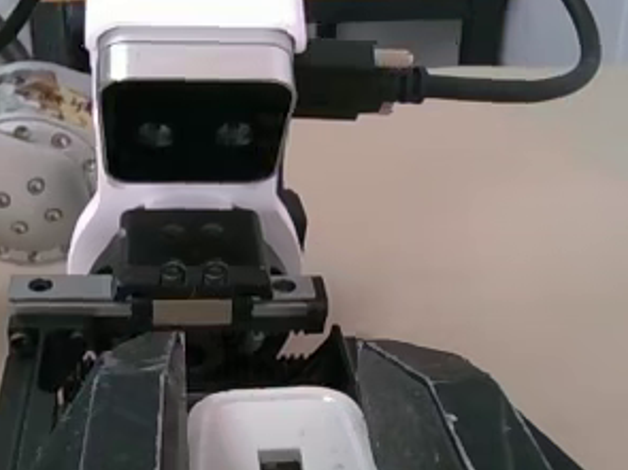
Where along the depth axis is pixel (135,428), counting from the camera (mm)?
Approximately 73 mm.

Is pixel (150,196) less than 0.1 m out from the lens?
No.

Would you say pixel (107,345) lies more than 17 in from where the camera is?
No.

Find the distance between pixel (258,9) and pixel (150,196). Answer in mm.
Approximately 56 mm.

